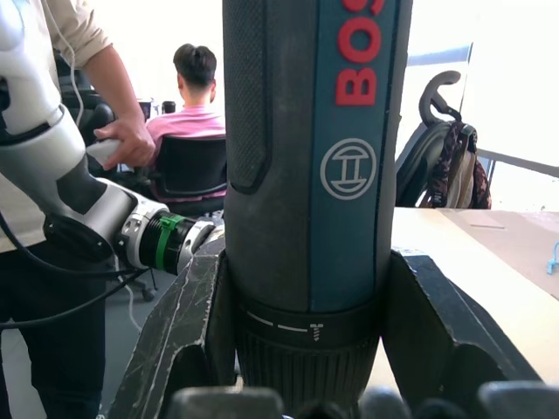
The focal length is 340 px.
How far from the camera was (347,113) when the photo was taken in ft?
0.20

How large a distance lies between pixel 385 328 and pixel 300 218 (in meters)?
0.04

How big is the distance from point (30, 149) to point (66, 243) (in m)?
0.08

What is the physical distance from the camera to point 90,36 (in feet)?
2.10

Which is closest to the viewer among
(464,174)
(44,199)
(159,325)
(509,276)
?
(159,325)

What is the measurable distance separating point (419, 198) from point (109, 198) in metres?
0.91

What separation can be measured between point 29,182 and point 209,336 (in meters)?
0.28

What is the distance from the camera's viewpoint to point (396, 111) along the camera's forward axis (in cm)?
6.4

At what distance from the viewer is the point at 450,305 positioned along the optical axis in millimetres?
63

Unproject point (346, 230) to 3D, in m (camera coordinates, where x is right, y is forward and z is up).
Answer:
(0.013, 0.066, -0.004)

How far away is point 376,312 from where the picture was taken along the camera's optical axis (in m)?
0.08

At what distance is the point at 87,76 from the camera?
26.63 inches

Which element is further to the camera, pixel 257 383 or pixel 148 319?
pixel 257 383

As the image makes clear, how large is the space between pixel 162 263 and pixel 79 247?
72mm

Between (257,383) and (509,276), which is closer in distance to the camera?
(257,383)

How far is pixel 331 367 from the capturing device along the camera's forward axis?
7.8 cm

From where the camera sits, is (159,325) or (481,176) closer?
(159,325)

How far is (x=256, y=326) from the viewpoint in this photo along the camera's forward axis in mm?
78

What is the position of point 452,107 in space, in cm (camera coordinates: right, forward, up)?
(50.8, 98.9, 29.2)

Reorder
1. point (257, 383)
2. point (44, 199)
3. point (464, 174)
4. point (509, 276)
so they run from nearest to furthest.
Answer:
point (257, 383), point (44, 199), point (509, 276), point (464, 174)

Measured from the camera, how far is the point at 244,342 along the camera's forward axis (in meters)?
0.08

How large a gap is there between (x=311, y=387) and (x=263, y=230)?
0.135ft

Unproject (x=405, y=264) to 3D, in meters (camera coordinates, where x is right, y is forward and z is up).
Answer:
(0.028, 0.075, -0.013)
